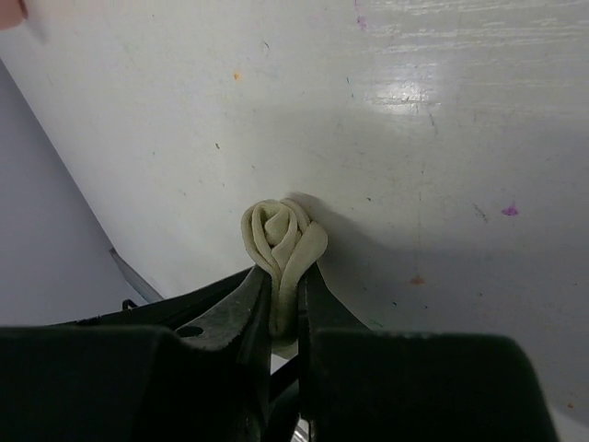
Of point [129, 213] and the rolled tan sock at [281, 235], the more remote from the camera is point [129, 213].
Straight-line distance, the rolled tan sock at [281, 235] to point [411, 104]: 0.066 metres.
The range offset of point [230, 269] beyond point [329, 41] is 0.150 metres.
Point [111, 127] and point [149, 75] sit about 0.115 metres from each other.
In this image, point [111, 127] is behind point [149, 75] by roughly 0.093 metres.
